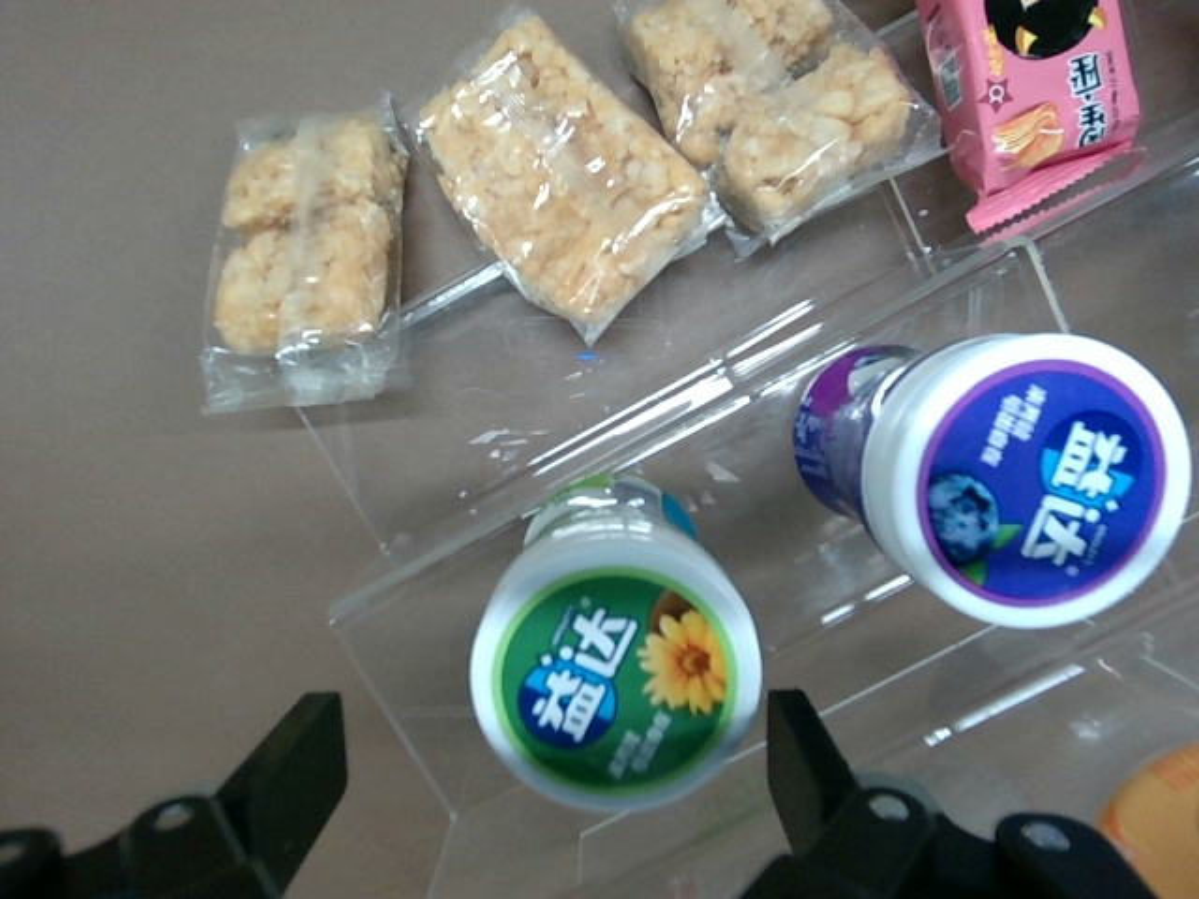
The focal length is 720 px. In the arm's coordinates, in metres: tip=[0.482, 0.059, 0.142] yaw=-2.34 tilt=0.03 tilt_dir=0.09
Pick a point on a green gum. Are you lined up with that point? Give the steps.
Green gum: pixel (617, 663)
Spot straight below the gripper: (562, 698)
Error right in the picture ≈ 0.012 m
Error up in the picture ≈ 0.016 m
Picture right, in the arm's axes = (cos(yaw), sin(yaw)) = (cos(-2.34), sin(-2.34)) = (-0.696, -0.718)
Picture up, in the arm's axes = (-sin(yaw), cos(yaw)) = (0.718, -0.696)
Move = error right * picture right + error up * picture up = 0.012 * (-0.696, -0.718) + 0.016 * (0.718, -0.696) = (0.003, -0.020) m
Goal = tip + move = (0.482, 0.059) + (0.003, -0.020) = (0.485, 0.039) m
Distance to move = sqrt(0.003^2 + (-0.020)^2) = 0.02022 m
Lined up (within 0.02 m)? 0.02022 >= 0.02, so no
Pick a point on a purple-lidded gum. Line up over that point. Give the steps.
Purple-lidded gum: pixel (1023, 478)
Spot straight below the gripper: (562, 698)
Error right in the picture ≈ 0.086 m
Error up in the picture ≈ 0.050 m
Picture right, in the arm's axes = (cos(yaw), sin(yaw)) = (cos(-2.34), sin(-2.34)) = (-0.696, -0.718)
Picture up, in the arm's axes = (-sin(yaw), cos(yaw)) = (0.718, -0.696)
Move = error right * picture right + error up * picture up = 0.086 * (-0.696, -0.718) + 0.050 * (0.718, -0.696) = (-0.024, -0.097) m
Goal = tip + move = (0.482, 0.059) + (-0.024, -0.097) = (0.458, -0.038) m
Distance to move = sqrt((-0.024)^2 + (-0.097)^2) = 0.100 m
Already lined up (within 0.02 m)? 0.100 >= 0.02, so no
